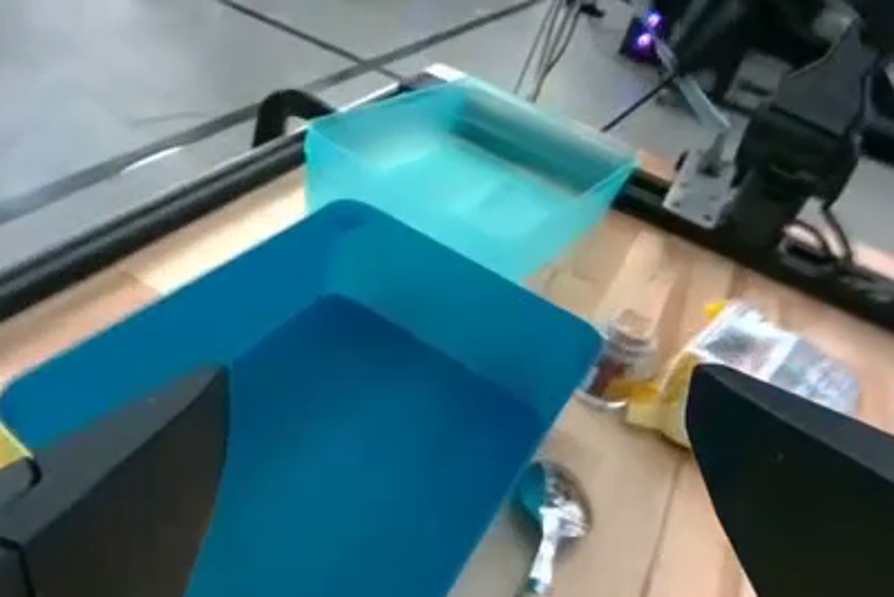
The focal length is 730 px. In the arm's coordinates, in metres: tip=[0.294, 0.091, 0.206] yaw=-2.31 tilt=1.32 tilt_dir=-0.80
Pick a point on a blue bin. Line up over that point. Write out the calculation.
Blue bin: pixel (405, 363)
Spot straight below the gripper: below the picture
Offset right in the picture: about 0.042 m
Offset up in the picture: about 0.259 m
Picture right, in the arm's axes = (cos(yaw), sin(yaw)) = (cos(-2.31), sin(-2.31)) = (-0.674, -0.739)
Picture up, in the arm's axes = (-sin(yaw), cos(yaw)) = (0.739, -0.674)
Move = offset right * picture right + offset up * picture up = 0.042 * (-0.674, -0.739) + 0.259 * (0.739, -0.674) = (0.163, -0.206) m
New position = tip + move = (0.294, 0.091) + (0.163, -0.206) = (0.457, -0.115) m
Distance to move = sqrt(0.163^2 + (-0.206)^2) = 0.263 m
Lined up before the move (within 0.02 m)? 0.263 >= 0.02, so no
